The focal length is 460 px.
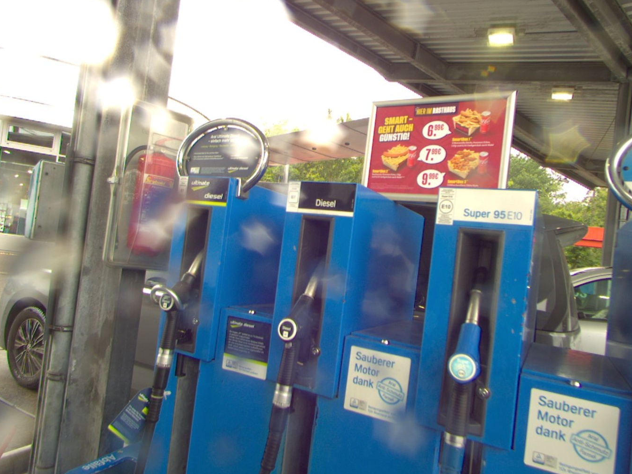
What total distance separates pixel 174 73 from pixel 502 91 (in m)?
1.31

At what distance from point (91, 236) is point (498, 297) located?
6.13ft

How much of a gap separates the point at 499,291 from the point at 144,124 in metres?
1.78

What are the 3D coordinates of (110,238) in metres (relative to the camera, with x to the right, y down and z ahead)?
(-0.89, 0.00, 1.95)

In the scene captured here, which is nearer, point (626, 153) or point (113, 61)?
point (113, 61)

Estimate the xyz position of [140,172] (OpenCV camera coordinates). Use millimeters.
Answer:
(-659, -234, 1710)

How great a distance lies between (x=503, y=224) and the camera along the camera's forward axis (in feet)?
3.37

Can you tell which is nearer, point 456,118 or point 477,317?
point 456,118

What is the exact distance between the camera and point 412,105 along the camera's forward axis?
1255mm

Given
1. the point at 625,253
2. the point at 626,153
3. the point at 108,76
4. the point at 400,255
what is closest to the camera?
the point at 625,253

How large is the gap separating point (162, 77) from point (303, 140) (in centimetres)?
1224

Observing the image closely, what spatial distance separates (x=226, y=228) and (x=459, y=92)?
2.52 ft

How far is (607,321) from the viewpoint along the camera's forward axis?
54.1 inches

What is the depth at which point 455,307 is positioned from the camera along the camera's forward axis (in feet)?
7.69

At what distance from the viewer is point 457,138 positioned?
4.26 feet

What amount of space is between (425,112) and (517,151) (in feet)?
0.93

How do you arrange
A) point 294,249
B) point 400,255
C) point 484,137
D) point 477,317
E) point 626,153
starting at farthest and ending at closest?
point 626,153
point 477,317
point 294,249
point 400,255
point 484,137

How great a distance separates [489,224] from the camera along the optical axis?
1.05m

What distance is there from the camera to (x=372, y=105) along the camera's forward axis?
1361 mm

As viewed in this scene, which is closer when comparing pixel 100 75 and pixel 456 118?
pixel 456 118

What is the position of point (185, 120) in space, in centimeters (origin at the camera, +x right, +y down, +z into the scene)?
(-55, -47, 192)

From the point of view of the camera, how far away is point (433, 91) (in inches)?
48.4

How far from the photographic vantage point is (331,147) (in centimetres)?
1450
